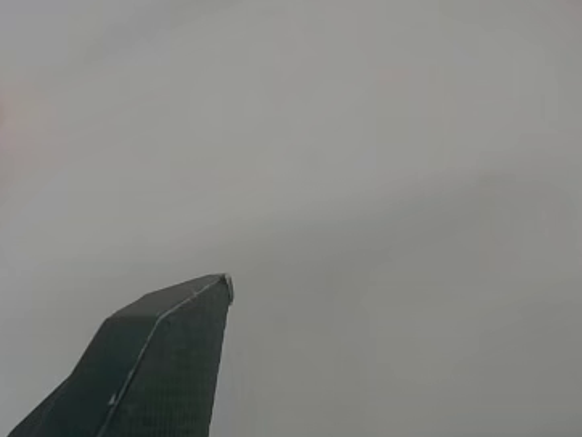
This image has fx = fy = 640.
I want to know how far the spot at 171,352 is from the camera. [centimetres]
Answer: 7.8 cm.
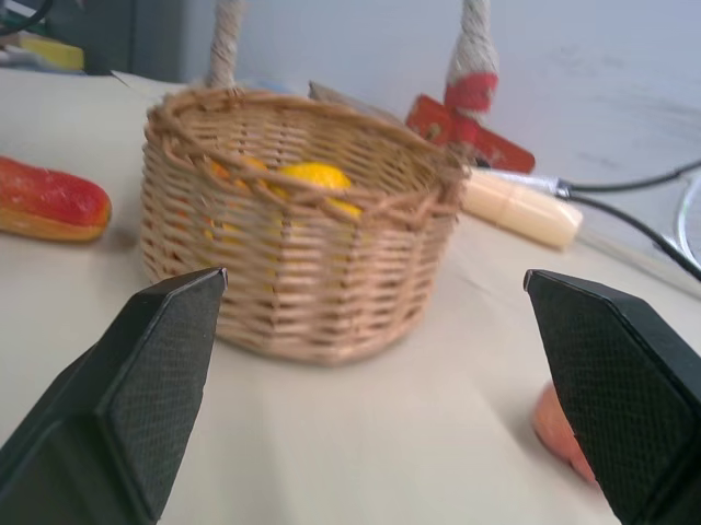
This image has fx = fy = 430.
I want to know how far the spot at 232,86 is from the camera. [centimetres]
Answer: 31.7 cm.
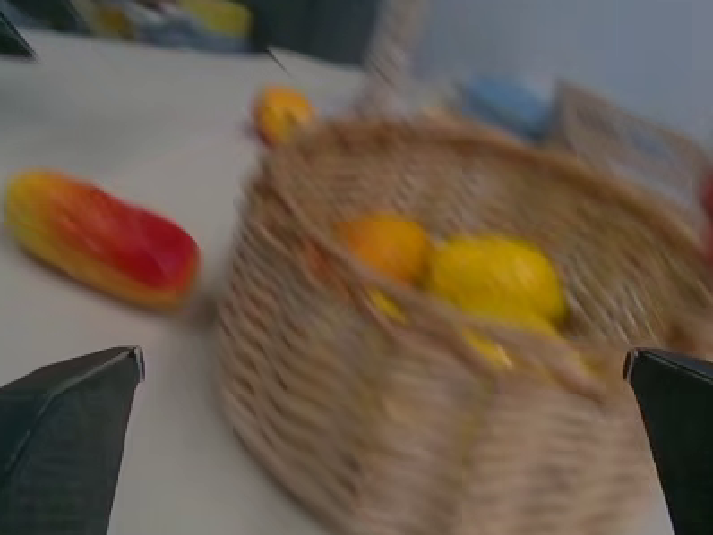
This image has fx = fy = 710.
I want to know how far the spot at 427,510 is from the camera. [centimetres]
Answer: 23.9 cm.
